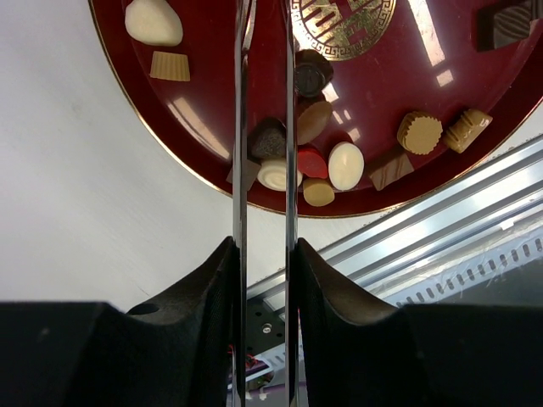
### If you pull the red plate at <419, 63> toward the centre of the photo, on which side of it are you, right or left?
left

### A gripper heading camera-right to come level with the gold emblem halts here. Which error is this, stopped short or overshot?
stopped short

